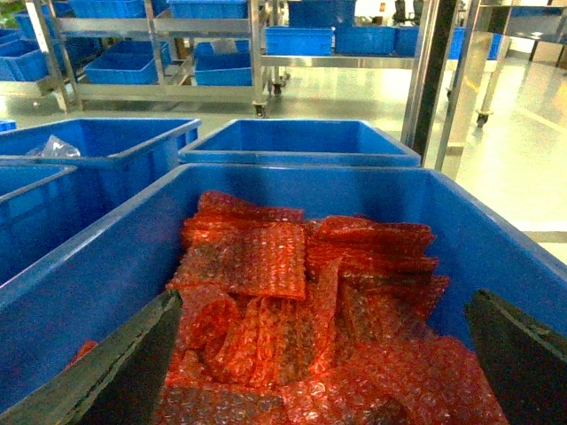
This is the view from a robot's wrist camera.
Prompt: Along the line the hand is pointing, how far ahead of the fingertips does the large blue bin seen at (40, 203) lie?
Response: 29.3 centimetres.

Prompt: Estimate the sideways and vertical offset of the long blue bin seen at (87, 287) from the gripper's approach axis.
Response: 15.9 centimetres left; 10.1 centimetres down.

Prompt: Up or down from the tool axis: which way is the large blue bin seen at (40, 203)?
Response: Down.

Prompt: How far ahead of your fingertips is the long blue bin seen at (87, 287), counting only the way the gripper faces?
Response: 11.9 centimetres.

